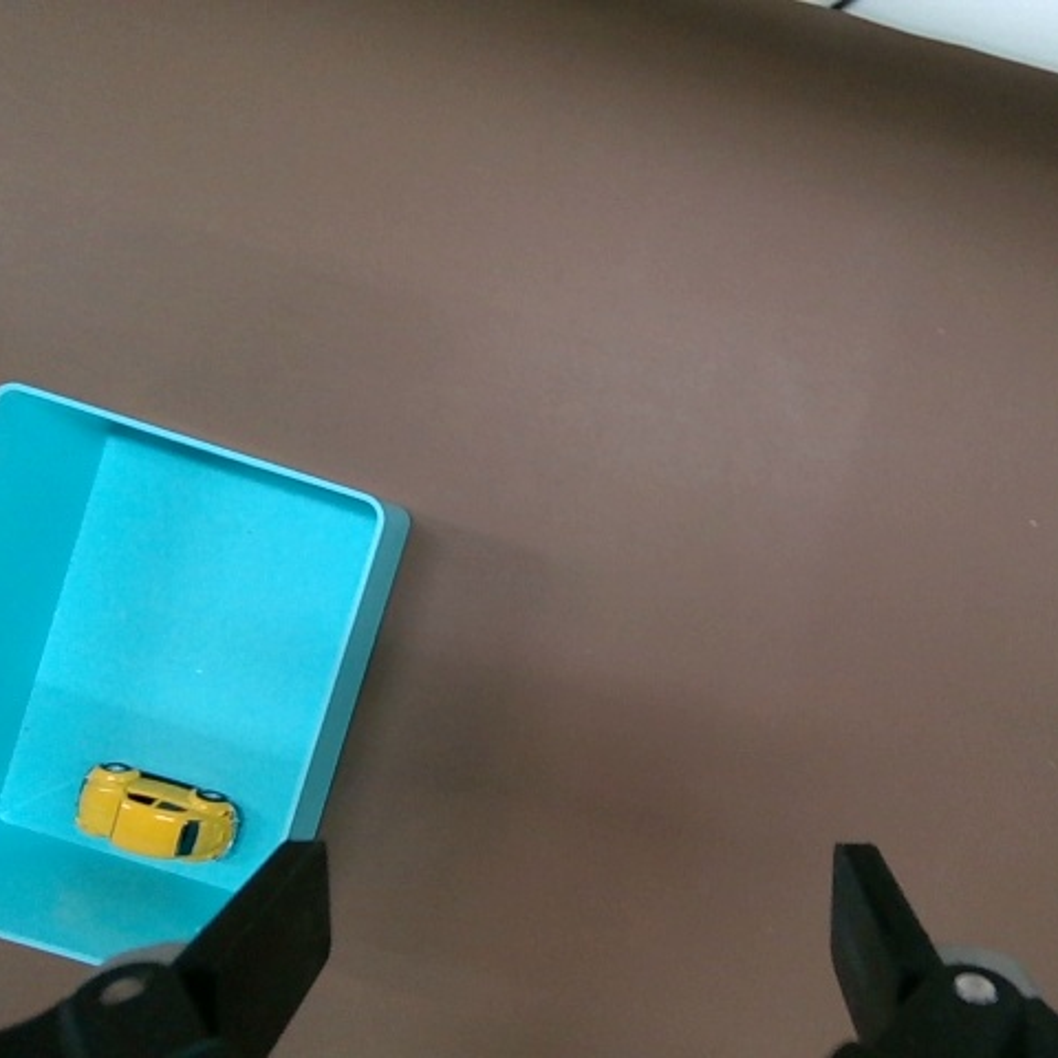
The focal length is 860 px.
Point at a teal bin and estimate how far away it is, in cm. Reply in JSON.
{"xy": [157, 600], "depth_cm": 59.1}
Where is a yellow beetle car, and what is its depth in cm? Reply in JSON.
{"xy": [148, 814], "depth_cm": 56.0}
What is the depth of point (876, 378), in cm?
58.2
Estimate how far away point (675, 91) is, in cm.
56.8
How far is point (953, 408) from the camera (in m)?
0.58
